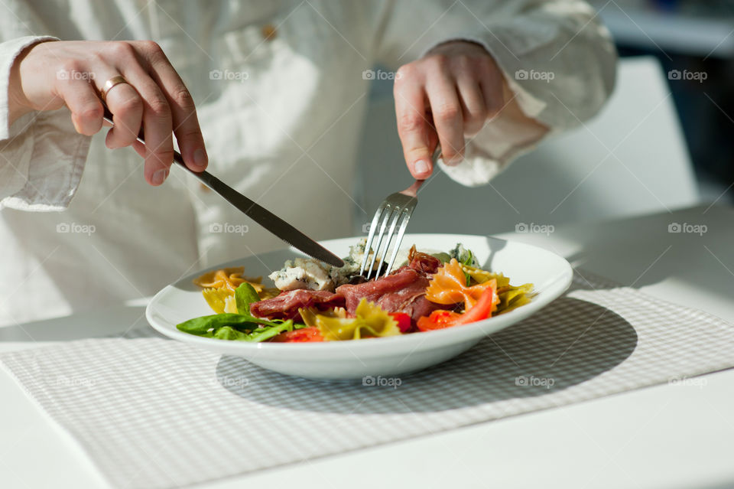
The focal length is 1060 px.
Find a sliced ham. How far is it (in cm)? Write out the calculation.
Position in the image: (393, 293)
Edge pixels: (336, 291), (449, 306)
Span in the image = √((449 − 336)² + (306 − 291)²) = 114 px
Actual span ≈ 7.0 cm
Distance from the camera = focal length × actual span / span in the image = 1060 × 7.0 / 114 = 65.1 cm
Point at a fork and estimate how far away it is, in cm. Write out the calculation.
Position in the image: (391, 216)
Edge pixels: (364, 275), (437, 145)
Span in the image = √((437 − 364)² + (275 − 145)²) = 149 px
Actual span ≈ 10.5 cm
Distance from the camera = focal length × actual span / span in the image = 1060 × 10.5 / 149 = 74.7 cm
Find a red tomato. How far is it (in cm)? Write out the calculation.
Position in the image: (460, 318)
Edge pixels: (418, 328), (496, 301)
Span in the image = √((496 − 418)² + (328 − 301)²) = 83 px
Actual span ≈ 4.9 cm
Distance from the camera = focal length × actual span / span in the image = 1060 × 4.9 / 83 = 62.6 cm
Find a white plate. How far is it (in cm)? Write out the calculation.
Position in the image: (381, 347)
Edge pixels: (160, 332), (567, 286)
Span in the image = √((567 − 160)² + (332 − 286)²) = 410 px
Actual span ≈ 23.7 cm
Distance from the camera = focal length × actual span / span in the image = 1060 × 23.7 / 410 = 61.3 cm
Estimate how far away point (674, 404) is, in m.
0.585
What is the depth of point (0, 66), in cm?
74.4
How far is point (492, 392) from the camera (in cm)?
61.0
